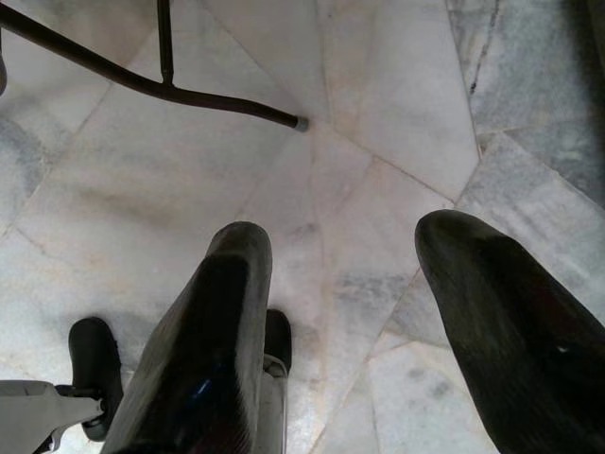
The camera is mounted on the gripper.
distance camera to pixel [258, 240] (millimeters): 91
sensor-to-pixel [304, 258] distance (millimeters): 654
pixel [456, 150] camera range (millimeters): 684
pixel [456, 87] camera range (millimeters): 699
